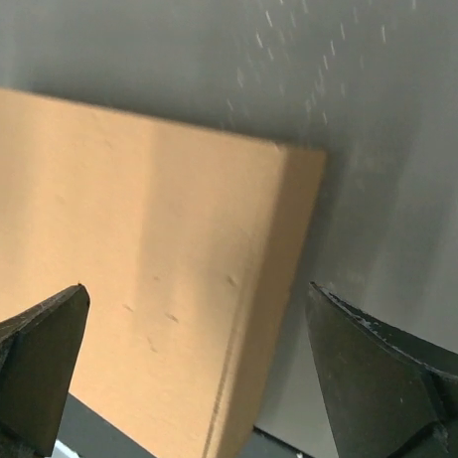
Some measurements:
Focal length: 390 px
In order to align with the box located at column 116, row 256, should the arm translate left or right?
left
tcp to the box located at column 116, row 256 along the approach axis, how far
0.052 meters
